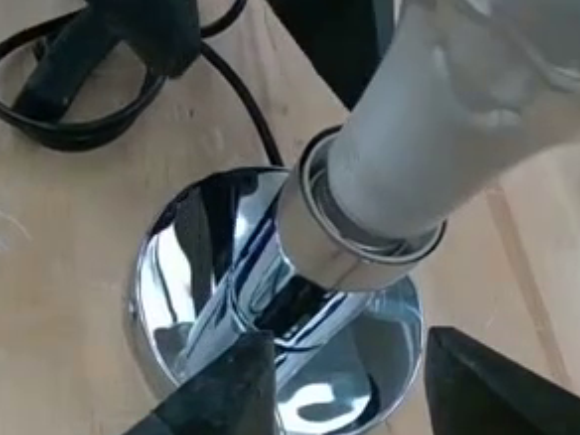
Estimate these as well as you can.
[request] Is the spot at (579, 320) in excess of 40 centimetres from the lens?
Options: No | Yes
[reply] No
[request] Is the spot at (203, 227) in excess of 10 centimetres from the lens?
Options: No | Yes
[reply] Yes
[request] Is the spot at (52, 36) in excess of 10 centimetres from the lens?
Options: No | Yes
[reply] Yes
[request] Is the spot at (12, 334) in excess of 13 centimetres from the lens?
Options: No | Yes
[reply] Yes
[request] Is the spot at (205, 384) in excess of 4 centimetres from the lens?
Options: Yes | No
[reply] Yes
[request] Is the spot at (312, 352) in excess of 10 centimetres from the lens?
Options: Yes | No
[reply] Yes
